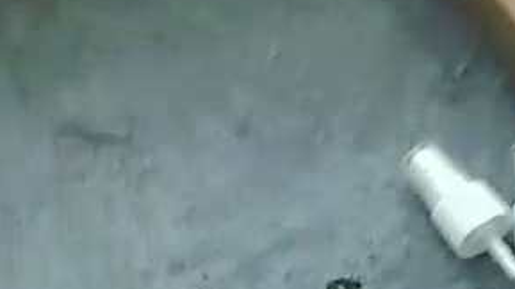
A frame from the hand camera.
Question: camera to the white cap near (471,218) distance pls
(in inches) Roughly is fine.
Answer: That's 11 in.

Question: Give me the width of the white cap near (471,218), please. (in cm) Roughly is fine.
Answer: The white cap near (471,218): about 2 cm.

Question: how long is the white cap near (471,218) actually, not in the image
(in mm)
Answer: 43 mm or so.

